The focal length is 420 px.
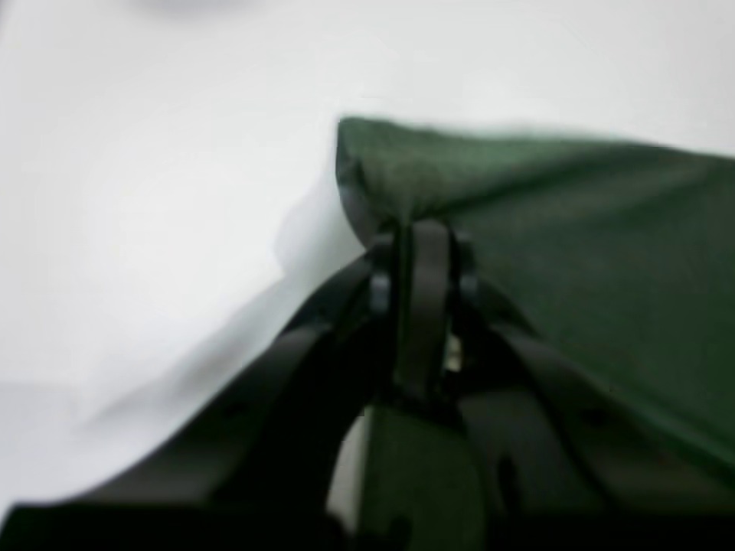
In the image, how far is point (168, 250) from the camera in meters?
0.151

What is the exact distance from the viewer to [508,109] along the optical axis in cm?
18.5

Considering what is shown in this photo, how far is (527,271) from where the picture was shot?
0.532 ft

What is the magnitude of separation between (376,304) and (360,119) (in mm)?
101

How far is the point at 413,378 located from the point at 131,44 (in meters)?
0.154

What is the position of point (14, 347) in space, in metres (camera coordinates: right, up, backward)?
(-0.106, -0.022, -0.139)

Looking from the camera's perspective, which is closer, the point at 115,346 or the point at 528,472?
the point at 528,472

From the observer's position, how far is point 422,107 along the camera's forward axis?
0.177m

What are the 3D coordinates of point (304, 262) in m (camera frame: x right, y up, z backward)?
(-0.022, 0.005, -0.158)

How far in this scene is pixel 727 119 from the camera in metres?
0.213

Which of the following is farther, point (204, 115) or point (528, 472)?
point (204, 115)

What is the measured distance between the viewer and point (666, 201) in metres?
0.180

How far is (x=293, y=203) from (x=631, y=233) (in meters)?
0.146

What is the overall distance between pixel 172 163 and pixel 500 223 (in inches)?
4.82

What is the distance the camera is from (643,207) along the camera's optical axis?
177mm

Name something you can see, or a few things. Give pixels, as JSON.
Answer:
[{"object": "T-shirt", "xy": [651, 268]}]

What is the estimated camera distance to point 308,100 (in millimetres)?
168
